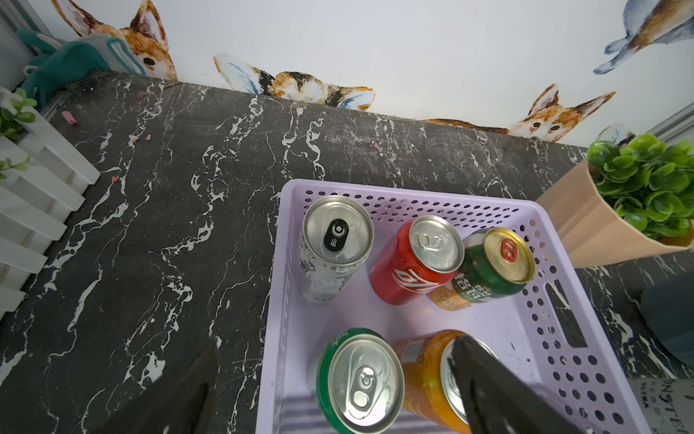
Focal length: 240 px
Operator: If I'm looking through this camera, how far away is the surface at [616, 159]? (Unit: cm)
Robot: 29.7
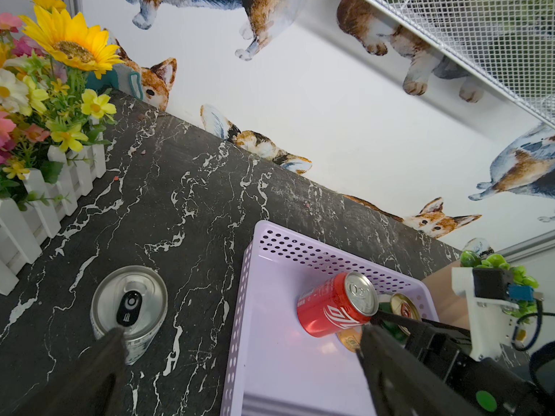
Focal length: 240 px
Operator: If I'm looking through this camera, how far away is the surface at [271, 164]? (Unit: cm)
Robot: 58.5
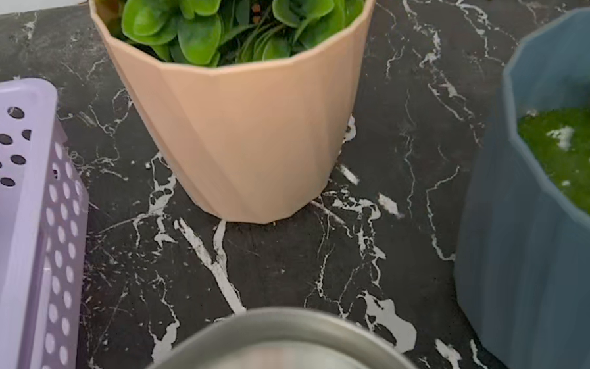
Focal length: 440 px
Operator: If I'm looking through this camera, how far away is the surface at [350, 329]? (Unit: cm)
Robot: 7.2
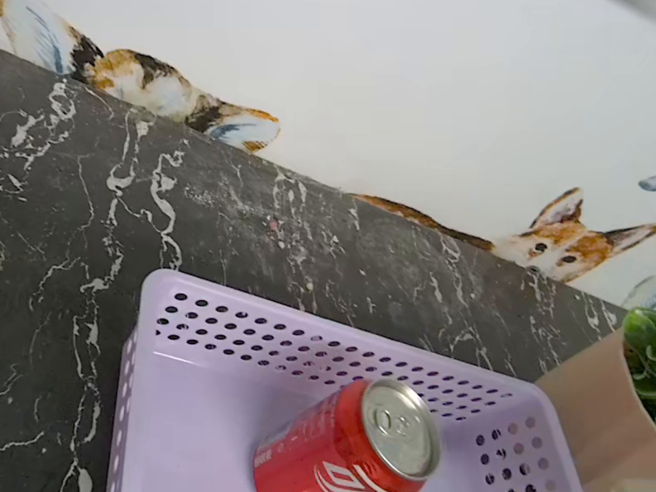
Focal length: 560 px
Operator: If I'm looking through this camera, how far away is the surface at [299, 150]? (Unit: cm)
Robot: 61.5
